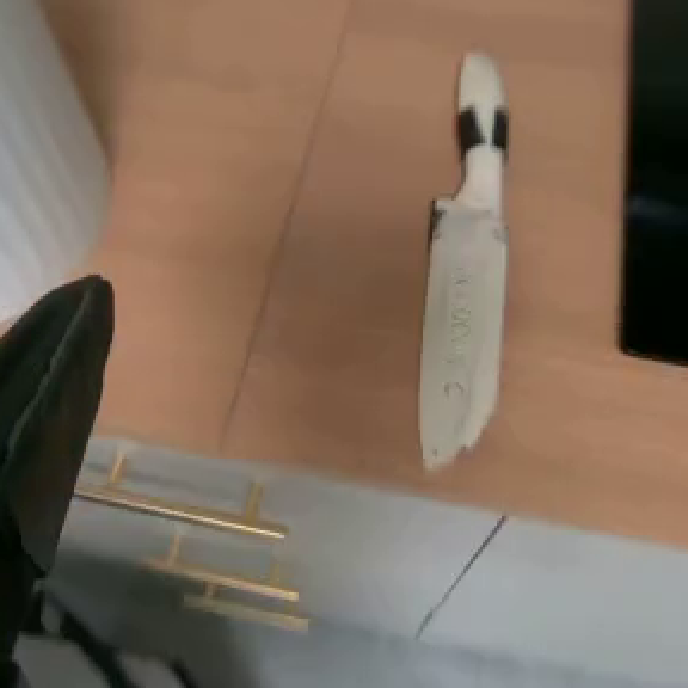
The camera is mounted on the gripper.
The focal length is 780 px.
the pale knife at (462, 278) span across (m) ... 0.044
